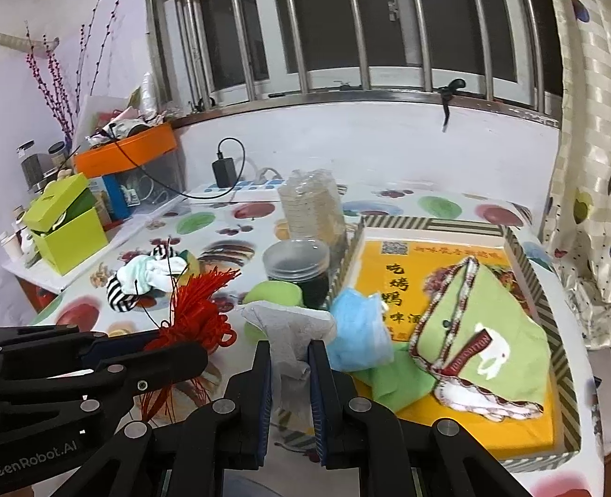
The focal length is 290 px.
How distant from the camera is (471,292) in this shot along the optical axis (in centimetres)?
19.6

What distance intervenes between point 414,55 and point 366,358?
0.702 m

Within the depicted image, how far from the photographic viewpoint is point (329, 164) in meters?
0.670

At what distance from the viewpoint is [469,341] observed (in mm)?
177

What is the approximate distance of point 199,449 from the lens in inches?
2.15

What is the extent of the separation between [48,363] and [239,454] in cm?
11.5

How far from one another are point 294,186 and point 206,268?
0.626ft

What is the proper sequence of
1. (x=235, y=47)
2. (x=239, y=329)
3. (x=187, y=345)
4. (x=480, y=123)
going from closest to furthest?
(x=187, y=345) < (x=239, y=329) < (x=480, y=123) < (x=235, y=47)

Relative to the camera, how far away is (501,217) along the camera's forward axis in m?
0.442

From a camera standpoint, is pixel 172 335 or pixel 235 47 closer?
pixel 172 335

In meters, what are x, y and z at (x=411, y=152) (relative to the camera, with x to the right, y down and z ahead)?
(0.239, -0.219, 0.592)

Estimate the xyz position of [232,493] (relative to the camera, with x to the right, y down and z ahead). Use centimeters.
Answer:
(-4.9, 17.0, 14.2)

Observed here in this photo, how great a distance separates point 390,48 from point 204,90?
495 millimetres

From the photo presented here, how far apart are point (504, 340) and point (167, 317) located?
1.177 ft

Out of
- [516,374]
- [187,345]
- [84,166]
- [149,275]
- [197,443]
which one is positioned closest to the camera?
[197,443]

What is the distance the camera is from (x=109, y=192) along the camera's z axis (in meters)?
0.629

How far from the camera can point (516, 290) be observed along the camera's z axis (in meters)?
0.280

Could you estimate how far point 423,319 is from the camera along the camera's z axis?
21.0 centimetres

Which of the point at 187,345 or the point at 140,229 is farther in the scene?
the point at 140,229

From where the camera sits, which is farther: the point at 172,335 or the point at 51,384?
the point at 172,335

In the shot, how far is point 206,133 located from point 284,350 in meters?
0.750

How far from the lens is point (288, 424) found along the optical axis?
19.5 cm

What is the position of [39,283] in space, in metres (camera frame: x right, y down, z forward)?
(-0.629, 0.064, 0.462)
